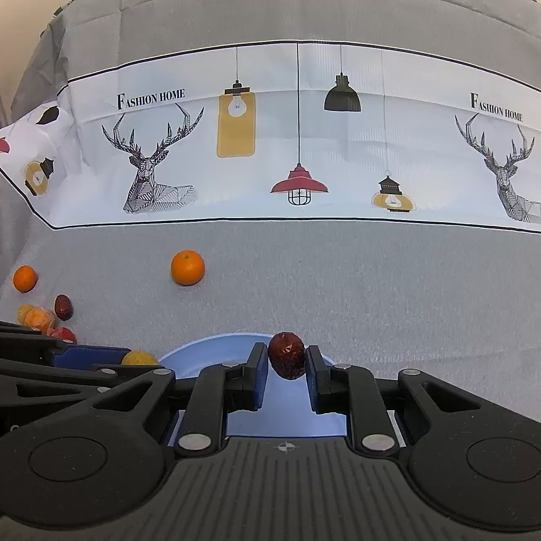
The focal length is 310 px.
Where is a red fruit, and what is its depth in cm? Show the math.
Position in the image: (286, 348)
Edge pixels: (285, 332), (287, 379)
Span in pixels = sqrt((287 - 285)**2 + (379 - 332)**2) = 47 px
Physical span ~ 2.3 cm
Depth = focal length * physical span / span in pixels = 310 * 2.3 / 47 = 15.2 cm
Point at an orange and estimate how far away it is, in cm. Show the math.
Position in the image: (187, 267)
Edge pixels: (187, 250), (187, 285)
Span in pixels = 285 - 250 = 35 px
Physical span ~ 3.8 cm
Depth = focal length * physical span / span in pixels = 310 * 3.8 / 35 = 33.7 cm
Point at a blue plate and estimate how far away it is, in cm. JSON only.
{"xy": [286, 414], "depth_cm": 22.6}
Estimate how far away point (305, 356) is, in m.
0.144
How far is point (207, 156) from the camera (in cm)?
45.5
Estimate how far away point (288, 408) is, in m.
0.229
